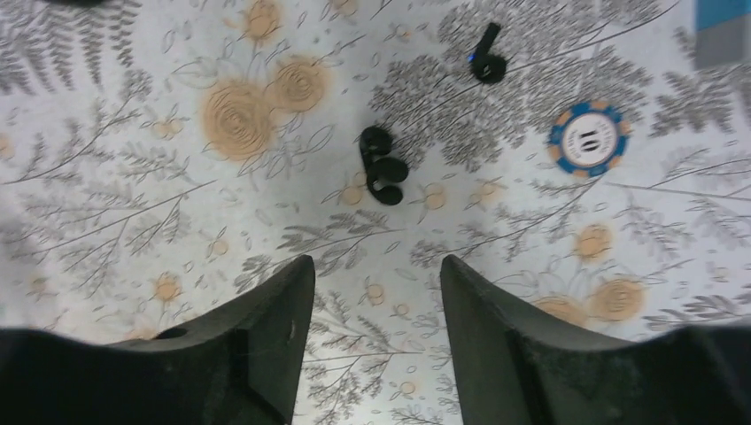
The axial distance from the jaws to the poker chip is 80 mm.
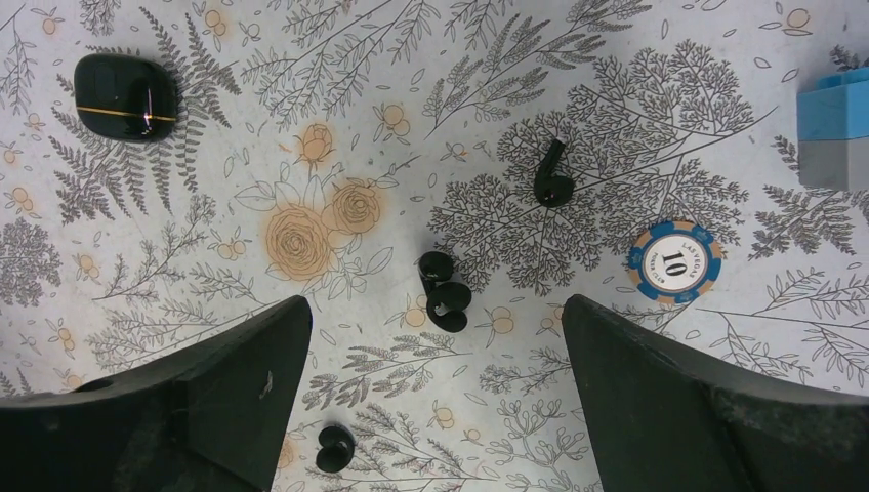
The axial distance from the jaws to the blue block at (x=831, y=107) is 64 mm.
